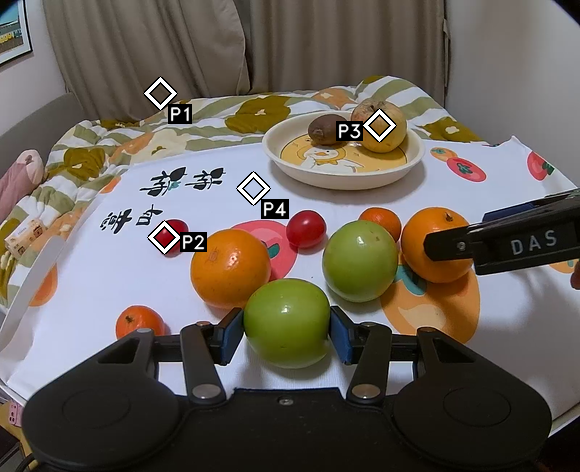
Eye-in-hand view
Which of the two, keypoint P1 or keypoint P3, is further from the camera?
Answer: keypoint P1
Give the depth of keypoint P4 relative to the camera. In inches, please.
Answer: approximately 11.9 inches
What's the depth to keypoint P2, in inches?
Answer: approximately 9.1 inches
